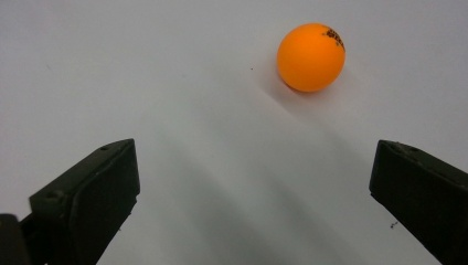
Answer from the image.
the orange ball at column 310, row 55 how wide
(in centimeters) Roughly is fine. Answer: About 4 centimeters, judging by the image.
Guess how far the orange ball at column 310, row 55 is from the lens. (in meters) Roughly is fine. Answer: Roughly 0.13 meters.
